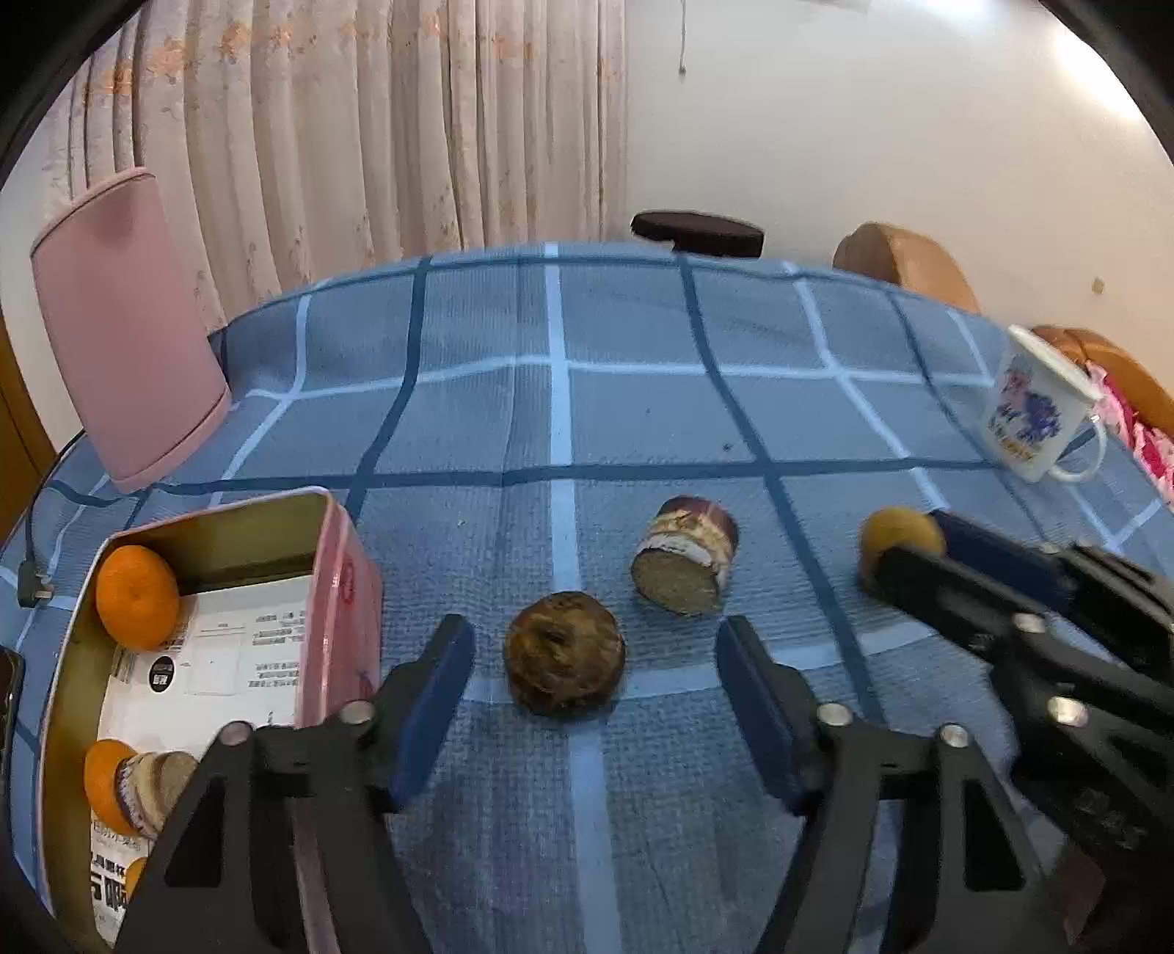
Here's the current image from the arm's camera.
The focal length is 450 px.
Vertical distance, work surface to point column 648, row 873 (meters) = 0.000
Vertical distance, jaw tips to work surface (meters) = 0.026
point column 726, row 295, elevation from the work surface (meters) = 0.032
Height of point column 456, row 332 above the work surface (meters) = 0.016
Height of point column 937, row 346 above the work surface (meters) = 0.028
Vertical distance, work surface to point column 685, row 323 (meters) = 0.015
